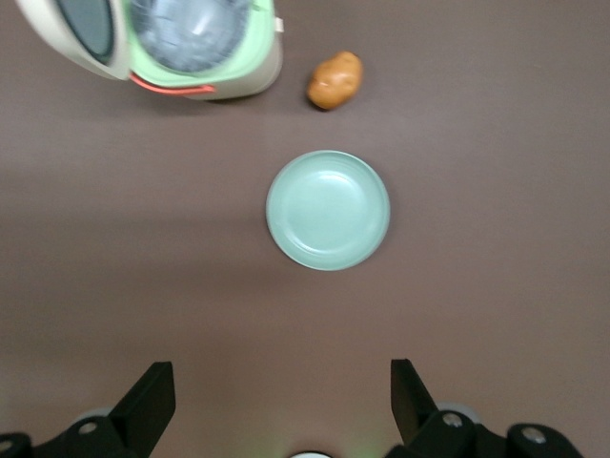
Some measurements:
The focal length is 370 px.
Prompt: To drag the rice cooker toward the centre of the photo, which way should it be pulled, right or left?
Response: right

Prompt: After a pan to centre the rice cooker that goes twice as far as needed, on which side of centre does the rice cooker end up, left or right?
Response: right

